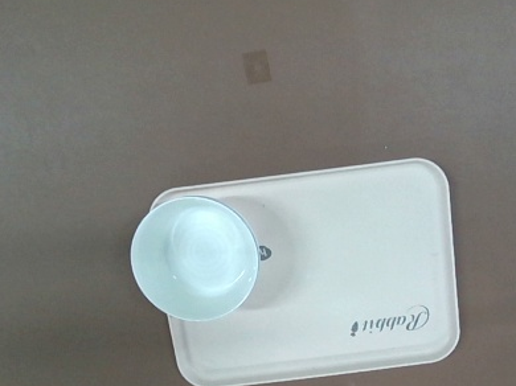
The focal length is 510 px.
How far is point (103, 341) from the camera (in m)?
0.554
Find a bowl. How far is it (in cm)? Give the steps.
Position in the image: (197, 261)
Edge pixels: (131, 258), (258, 258)
Apparent size = 258 - 131 = 127 px
Physical size ≈ 11.7 cm
Distance = focal length × physical size / apparent size = 510 × 11.7 / 127 = 47.0 cm
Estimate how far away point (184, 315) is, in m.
0.493
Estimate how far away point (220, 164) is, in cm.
51.8
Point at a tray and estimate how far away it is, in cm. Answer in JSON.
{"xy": [355, 265], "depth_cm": 54.1}
